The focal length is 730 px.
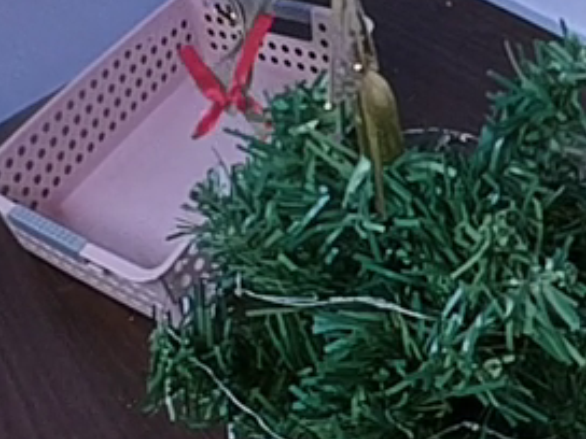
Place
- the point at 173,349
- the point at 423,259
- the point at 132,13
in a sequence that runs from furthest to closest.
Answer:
the point at 132,13
the point at 173,349
the point at 423,259

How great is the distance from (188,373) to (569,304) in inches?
4.65

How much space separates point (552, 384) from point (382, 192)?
73mm

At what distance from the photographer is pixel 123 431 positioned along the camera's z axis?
463 millimetres

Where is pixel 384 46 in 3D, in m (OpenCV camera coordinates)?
(0.087, -0.169, 0.696)

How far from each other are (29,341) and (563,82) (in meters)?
0.457

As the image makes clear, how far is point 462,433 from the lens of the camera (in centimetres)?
20.7

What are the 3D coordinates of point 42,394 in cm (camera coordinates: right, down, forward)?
(-18.1, 12.4, 49.4)

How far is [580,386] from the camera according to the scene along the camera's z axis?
0.197 metres

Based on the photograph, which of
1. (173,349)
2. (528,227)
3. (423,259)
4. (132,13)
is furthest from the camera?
(132,13)

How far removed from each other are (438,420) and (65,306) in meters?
0.405

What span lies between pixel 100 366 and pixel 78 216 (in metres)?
0.152

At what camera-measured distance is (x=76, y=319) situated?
53.4cm

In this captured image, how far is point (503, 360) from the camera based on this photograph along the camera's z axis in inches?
6.94

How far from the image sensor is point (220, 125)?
25.46 inches

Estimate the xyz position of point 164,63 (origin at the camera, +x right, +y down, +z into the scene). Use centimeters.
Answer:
(-12.4, -14.4, 67.6)

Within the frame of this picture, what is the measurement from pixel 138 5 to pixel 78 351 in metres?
0.455

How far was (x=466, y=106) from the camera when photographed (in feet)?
2.018

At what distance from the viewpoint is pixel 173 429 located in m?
0.458

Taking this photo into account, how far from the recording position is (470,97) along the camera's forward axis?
62.2 centimetres

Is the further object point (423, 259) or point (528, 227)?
point (423, 259)

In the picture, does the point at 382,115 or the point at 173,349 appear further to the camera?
the point at 173,349
